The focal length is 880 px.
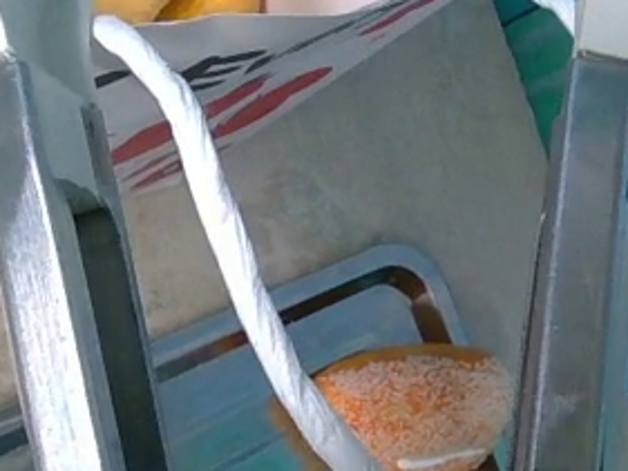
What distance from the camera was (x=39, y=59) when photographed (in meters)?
0.09

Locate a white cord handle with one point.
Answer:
(215, 199)

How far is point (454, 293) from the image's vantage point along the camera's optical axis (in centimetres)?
48.6

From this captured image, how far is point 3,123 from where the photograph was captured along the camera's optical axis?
0.08 m

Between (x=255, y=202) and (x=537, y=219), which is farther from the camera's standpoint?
(x=537, y=219)

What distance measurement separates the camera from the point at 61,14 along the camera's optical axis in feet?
0.30

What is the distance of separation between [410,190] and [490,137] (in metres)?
0.07

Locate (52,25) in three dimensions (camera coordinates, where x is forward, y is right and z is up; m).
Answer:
(0.090, -0.027, 0.022)

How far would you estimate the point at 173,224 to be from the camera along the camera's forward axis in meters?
0.40

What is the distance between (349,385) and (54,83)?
1.065 ft

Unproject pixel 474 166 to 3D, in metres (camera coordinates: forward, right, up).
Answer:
(0.511, 0.094, 0.040)

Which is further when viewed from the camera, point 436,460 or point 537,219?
point 537,219

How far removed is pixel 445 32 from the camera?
51.8cm

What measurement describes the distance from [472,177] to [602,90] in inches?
16.98

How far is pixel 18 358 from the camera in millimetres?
79

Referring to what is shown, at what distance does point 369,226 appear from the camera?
46.2 cm
